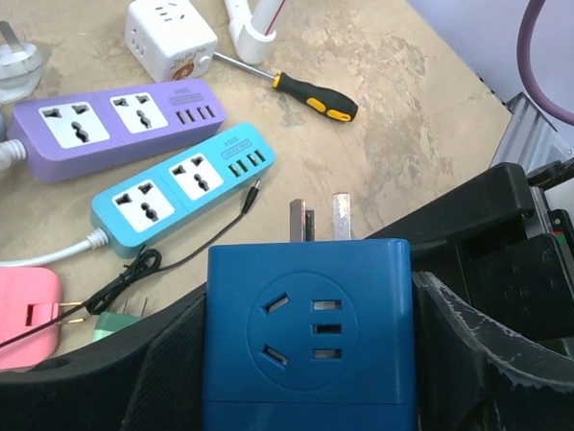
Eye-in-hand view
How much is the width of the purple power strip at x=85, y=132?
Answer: 5.7 centimeters
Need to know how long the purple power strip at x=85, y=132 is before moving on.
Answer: 15.6 centimeters
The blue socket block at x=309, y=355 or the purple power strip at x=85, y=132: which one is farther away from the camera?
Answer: The purple power strip
